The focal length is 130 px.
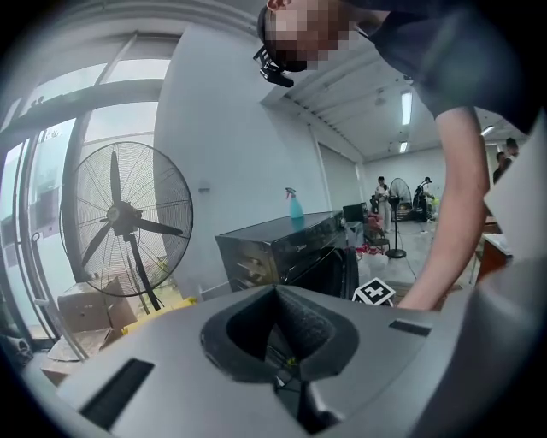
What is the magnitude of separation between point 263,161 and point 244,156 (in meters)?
0.252

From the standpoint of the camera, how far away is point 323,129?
7.761 ft

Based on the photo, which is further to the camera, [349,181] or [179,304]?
[349,181]

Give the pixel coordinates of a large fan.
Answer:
[119,223]

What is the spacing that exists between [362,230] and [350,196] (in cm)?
224.6

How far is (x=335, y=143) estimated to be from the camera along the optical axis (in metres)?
2.994

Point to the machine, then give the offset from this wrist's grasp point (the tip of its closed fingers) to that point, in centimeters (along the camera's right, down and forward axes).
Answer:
(274, 249), offset (0.5, 2.9, 23.5)

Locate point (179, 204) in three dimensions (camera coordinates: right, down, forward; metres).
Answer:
(-0.516, -0.083, 0.649)

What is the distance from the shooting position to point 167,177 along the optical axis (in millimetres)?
633

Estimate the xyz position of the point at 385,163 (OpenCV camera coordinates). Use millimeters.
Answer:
(4829, -2320, 4060)

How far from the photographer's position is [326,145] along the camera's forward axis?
2.792 metres

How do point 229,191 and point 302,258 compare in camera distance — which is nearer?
point 302,258

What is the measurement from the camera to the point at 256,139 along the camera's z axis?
1.359 meters

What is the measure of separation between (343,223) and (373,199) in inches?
213.79

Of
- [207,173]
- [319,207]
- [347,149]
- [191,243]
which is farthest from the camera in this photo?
[347,149]

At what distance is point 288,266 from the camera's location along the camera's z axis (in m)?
0.366

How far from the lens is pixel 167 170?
62.6 centimetres

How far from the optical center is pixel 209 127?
1.016m

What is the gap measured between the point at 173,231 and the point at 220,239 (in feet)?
0.864
